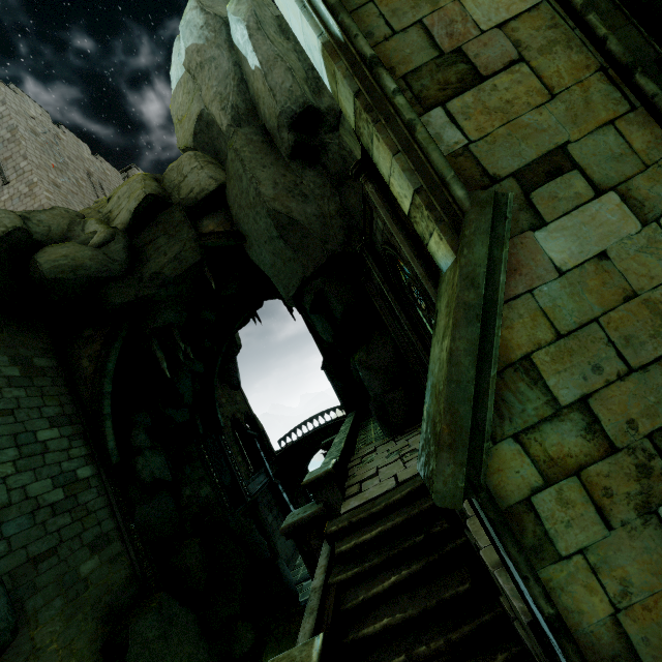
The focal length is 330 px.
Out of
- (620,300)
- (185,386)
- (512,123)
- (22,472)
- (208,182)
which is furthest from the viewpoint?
(185,386)

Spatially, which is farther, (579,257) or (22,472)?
(22,472)

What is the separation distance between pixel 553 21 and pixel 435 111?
3.99 feet

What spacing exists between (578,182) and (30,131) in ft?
89.8

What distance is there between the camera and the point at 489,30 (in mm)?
2771

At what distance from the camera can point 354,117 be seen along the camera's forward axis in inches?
127

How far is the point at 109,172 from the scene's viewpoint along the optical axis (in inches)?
1038

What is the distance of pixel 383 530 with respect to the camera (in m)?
6.49

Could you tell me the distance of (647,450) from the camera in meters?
2.21

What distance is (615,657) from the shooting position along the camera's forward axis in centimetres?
207

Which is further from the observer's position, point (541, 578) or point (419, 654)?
point (419, 654)

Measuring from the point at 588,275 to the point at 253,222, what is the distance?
12.6 metres

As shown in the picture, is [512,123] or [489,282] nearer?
[489,282]

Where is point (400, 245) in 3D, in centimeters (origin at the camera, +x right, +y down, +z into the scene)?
(118, -144, 557)

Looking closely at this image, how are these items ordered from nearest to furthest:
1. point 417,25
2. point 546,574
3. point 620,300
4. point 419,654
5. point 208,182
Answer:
point 546,574 → point 620,300 → point 417,25 → point 419,654 → point 208,182

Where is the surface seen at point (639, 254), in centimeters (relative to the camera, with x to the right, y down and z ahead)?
(223, -55, 239)

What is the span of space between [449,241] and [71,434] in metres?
16.1

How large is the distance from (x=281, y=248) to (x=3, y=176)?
17.2 m

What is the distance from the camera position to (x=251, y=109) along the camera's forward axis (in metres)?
13.4

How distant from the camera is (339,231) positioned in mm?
12578

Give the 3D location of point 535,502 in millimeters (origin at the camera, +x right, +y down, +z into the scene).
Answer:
(1385, 1161, 2244)

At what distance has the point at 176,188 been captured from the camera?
48.1 feet

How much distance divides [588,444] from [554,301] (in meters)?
1.01
